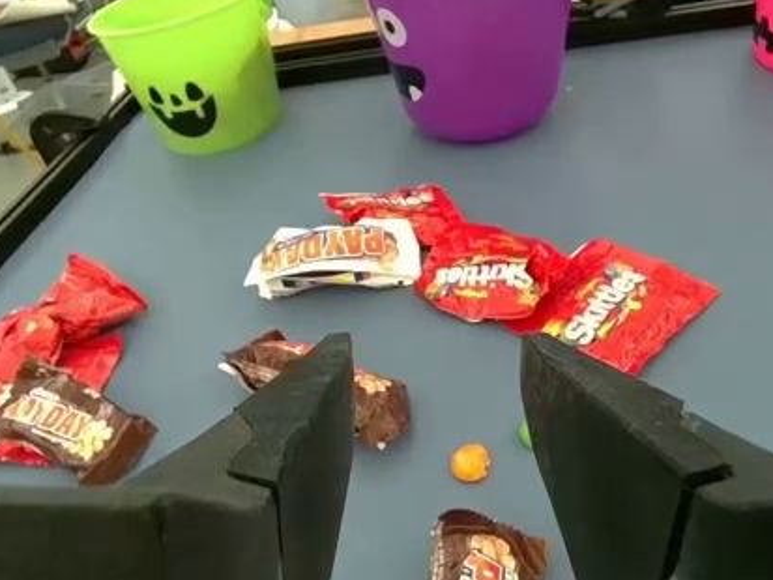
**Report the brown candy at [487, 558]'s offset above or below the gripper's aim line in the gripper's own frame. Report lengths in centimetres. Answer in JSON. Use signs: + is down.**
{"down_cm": 10.4}

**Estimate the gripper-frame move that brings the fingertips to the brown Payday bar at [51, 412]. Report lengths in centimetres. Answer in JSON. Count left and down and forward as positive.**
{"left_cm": 17.1, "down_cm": 11.1, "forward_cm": 15.3}

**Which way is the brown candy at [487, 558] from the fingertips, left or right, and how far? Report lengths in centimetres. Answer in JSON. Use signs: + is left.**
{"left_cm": -2.4}

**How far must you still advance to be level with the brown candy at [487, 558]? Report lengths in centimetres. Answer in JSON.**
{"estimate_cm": 5.9}

